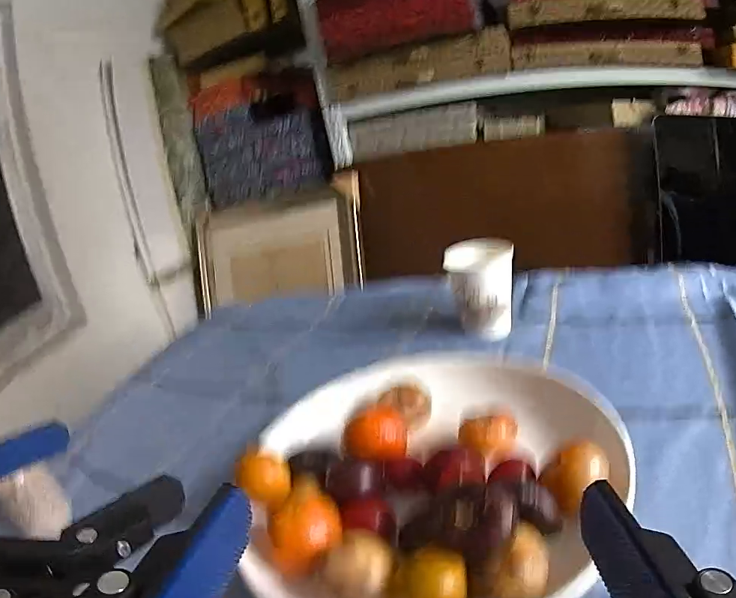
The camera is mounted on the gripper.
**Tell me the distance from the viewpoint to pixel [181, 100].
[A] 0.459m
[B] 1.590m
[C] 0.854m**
[B]

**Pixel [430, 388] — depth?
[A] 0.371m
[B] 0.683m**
[A]

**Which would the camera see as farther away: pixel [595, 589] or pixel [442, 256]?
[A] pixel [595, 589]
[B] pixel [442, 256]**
[B]

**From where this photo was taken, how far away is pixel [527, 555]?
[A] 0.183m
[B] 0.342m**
[A]

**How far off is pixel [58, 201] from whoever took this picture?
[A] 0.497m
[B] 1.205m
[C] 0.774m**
[B]

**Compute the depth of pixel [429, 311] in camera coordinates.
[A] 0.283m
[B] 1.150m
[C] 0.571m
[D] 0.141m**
[C]

